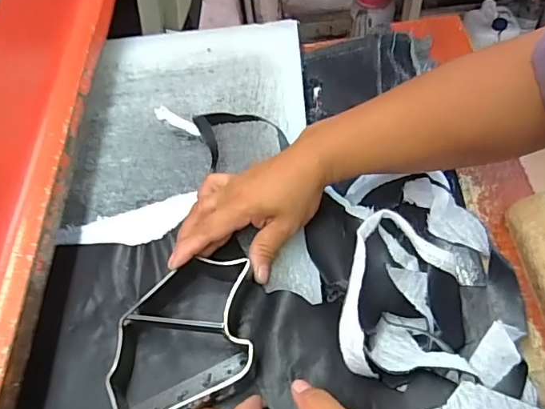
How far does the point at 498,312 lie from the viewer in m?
0.395

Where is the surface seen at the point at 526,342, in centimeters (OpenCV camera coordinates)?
(20.7, 11.3, 39.3)

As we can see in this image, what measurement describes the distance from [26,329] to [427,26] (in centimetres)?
55.1

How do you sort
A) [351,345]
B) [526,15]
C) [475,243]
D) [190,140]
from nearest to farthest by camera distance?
[351,345], [475,243], [190,140], [526,15]

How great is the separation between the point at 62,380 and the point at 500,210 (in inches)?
16.37

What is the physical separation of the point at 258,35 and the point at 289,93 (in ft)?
0.354

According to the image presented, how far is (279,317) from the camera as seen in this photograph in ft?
1.304

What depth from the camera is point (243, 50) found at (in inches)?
23.91

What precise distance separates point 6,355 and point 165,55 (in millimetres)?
401

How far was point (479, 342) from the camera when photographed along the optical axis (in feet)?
1.236

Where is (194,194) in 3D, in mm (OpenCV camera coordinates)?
(-78, -10, 486)

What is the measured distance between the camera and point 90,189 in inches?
20.10

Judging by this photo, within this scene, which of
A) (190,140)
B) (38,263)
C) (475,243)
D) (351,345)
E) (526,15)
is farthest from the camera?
(526,15)

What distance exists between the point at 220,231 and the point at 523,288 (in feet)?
0.871

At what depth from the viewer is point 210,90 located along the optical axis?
1.885ft

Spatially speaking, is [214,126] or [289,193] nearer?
[289,193]

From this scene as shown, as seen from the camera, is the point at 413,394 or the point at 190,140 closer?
the point at 413,394

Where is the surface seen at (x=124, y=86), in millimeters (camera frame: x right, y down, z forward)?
(-178, -142, 594)

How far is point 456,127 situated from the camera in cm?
39.5

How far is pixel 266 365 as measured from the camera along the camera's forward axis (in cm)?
38.5

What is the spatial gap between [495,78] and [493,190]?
0.138 metres

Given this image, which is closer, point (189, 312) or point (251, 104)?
point (189, 312)

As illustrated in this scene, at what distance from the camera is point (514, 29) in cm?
174.8
